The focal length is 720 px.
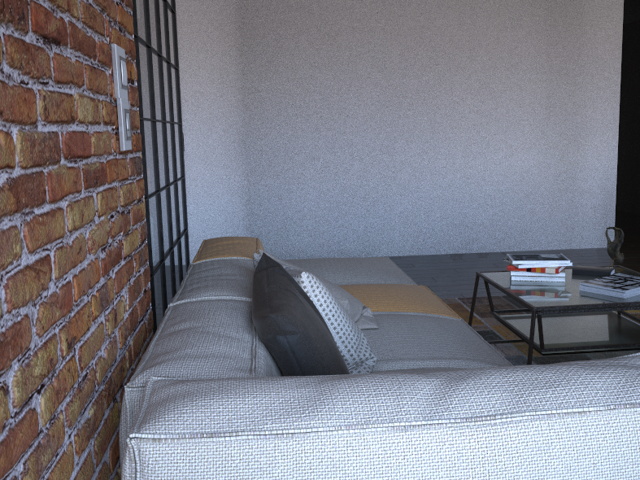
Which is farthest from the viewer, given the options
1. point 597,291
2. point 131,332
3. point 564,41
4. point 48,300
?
point 564,41

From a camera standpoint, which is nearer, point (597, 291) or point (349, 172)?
point (597, 291)

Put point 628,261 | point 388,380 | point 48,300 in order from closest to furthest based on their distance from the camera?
point 48,300 < point 388,380 < point 628,261

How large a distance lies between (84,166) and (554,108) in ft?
18.6

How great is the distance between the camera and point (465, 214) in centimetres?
646

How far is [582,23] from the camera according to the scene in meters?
6.30

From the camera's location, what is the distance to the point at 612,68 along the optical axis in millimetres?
6379

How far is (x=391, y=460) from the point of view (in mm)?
1172

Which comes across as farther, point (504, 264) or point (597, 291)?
point (504, 264)

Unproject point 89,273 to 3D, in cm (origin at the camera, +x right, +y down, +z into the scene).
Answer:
(-46, 7, 145)

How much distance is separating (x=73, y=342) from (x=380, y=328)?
1.39m

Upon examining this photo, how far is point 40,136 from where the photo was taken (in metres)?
1.17

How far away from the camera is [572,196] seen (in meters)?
6.52

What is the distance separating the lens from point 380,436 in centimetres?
118

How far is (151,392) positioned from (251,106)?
5.06 metres

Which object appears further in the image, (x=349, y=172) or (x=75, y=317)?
(x=349, y=172)

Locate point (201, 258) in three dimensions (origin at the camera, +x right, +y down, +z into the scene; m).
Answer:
(-0.47, 0.07, 2.86)

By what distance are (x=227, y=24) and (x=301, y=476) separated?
17.7 ft

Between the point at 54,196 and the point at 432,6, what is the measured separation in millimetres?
5486

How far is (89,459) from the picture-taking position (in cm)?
139

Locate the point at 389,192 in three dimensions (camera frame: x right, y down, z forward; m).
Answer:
(0.61, -0.42, 6.37)

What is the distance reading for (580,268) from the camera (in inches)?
135

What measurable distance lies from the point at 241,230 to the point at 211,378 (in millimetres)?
4961
